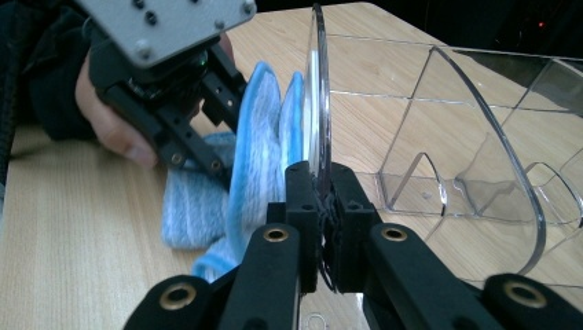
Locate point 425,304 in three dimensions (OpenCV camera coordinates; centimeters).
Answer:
(2.3, 2.4, 5.0)

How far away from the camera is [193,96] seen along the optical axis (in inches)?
7.56

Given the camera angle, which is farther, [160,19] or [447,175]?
[447,175]

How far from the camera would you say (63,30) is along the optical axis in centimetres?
19.4

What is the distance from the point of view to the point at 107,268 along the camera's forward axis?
0.654 feet

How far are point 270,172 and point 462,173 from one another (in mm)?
208

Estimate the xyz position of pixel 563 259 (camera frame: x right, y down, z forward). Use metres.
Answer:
(0.214, 0.074, 0.234)

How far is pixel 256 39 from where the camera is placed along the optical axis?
460mm

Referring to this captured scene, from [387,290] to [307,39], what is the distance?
18.55 inches

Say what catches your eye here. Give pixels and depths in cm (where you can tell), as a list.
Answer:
- bin (446, 117)
- cloth (257, 150): 16.2 cm

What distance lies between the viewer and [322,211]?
87 mm

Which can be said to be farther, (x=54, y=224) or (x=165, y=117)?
(x=54, y=224)

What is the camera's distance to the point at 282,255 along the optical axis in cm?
6.3

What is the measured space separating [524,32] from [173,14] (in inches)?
77.89

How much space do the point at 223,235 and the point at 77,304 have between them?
96mm

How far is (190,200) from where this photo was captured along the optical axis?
7.66 inches

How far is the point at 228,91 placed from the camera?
18.8 centimetres

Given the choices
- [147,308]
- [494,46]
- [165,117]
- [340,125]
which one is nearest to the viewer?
[147,308]
